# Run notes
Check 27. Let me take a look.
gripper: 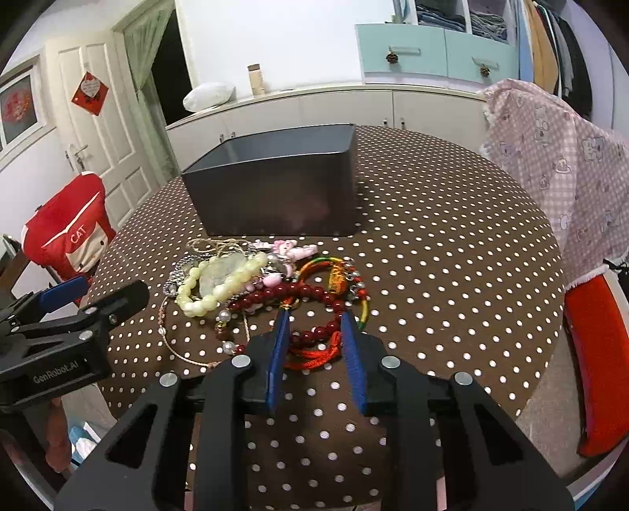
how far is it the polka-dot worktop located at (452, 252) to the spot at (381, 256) 5.5 cm.
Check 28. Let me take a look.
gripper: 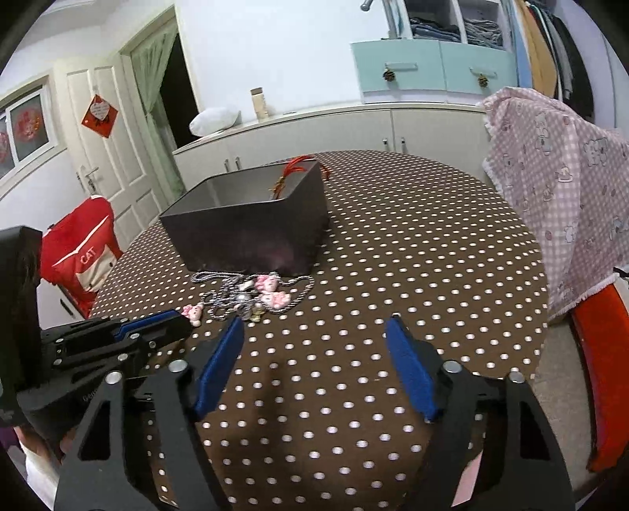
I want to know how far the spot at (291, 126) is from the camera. 90.7 cm.
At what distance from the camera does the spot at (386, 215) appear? 24.1 cm.
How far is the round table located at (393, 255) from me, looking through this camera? 19.0 cm.
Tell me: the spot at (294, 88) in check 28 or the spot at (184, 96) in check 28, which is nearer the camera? The spot at (294, 88) in check 28.
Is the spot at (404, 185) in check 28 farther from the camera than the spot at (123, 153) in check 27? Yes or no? No.
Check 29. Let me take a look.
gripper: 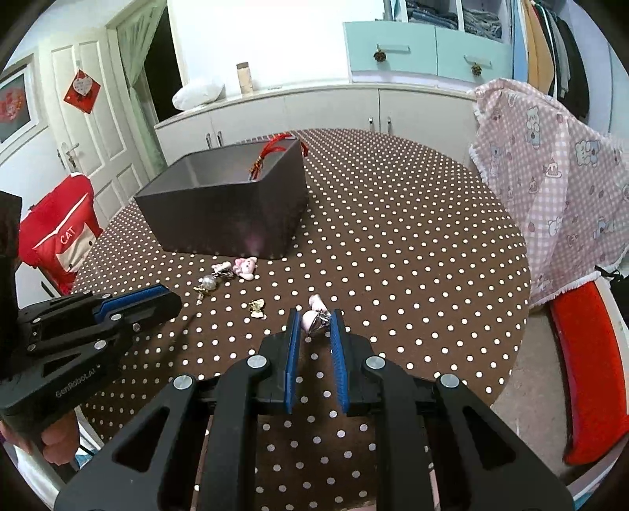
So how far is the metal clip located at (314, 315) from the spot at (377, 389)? 5.9 cm.
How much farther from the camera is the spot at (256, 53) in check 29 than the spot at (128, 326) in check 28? 88.0 cm.
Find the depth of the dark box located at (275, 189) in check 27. 17.0 cm.
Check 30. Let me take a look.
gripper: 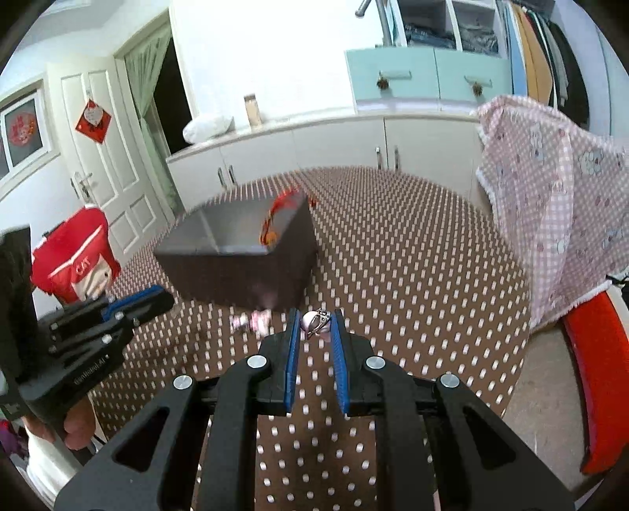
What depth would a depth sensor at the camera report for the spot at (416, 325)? 16.7 cm.
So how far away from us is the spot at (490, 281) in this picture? 17.8 cm.
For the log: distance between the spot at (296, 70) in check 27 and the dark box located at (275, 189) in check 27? 138.3 cm.
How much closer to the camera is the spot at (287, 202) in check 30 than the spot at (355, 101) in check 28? 92.6 cm.
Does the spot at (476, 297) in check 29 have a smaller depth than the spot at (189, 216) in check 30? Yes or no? Yes.
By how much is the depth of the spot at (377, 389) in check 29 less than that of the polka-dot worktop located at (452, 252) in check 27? 9.0 cm.
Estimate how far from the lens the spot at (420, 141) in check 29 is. 82.5 cm.
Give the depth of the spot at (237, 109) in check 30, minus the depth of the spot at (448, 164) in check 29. 101.1 cm.
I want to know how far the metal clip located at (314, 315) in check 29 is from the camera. 12.2 cm.
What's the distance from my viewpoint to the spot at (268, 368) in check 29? 7.5 cm.
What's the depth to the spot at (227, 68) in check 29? 108.9 cm.
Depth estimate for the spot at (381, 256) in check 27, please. 16.6 cm.
